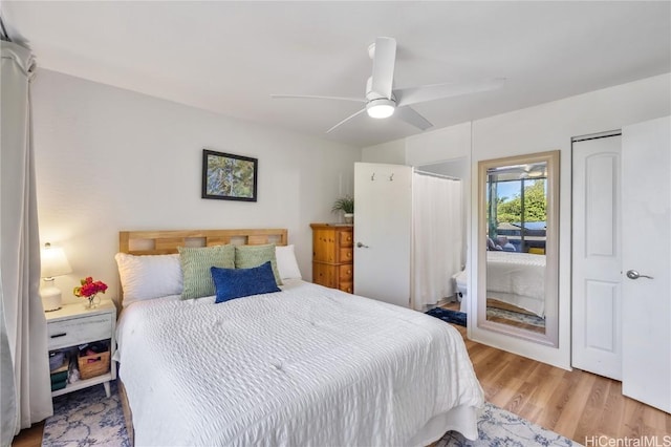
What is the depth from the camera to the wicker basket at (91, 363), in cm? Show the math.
Edge pixels: (77, 365), (110, 365)
Physical span across the line of sight ≈ 23.4 cm
Span in the image = 110 − 77 = 33 px
Focal length ≈ 290 px
Distance from the camera = focal length × physical span ÷ span in the image = 290 × 23.4 ÷ 33 = 205.6 cm
